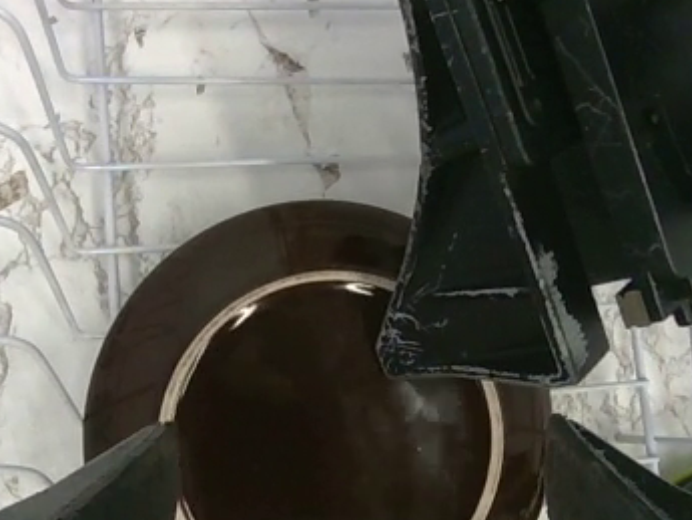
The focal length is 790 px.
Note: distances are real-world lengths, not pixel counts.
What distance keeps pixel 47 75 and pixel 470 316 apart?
0.19m

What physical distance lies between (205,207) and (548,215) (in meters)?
0.16

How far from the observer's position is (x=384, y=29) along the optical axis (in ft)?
1.08

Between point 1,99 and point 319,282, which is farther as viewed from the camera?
point 1,99

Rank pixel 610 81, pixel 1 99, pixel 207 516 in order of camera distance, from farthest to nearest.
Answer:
pixel 1 99
pixel 207 516
pixel 610 81

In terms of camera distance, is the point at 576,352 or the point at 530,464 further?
the point at 530,464

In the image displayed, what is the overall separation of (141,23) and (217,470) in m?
0.18

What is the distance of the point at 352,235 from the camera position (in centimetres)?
25.9

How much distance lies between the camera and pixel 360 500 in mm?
243

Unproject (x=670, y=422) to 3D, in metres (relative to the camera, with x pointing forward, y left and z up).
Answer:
(0.314, -0.134, -0.067)

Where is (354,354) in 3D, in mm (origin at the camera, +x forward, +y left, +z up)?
(249, -3, -30)

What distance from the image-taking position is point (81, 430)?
282 millimetres

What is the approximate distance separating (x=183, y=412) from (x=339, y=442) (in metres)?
0.05

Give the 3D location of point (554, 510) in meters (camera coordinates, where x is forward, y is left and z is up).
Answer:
(0.134, -0.037, -0.044)

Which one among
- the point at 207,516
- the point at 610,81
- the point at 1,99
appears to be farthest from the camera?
the point at 1,99

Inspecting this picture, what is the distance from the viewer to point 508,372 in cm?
19.7

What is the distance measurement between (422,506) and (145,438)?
0.14 meters

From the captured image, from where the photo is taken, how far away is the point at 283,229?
0.26 m

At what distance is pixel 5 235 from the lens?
0.29 metres

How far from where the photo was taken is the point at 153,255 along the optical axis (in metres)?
0.30

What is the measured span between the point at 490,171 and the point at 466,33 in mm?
28

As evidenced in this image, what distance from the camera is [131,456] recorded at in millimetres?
121

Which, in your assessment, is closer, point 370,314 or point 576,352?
point 576,352
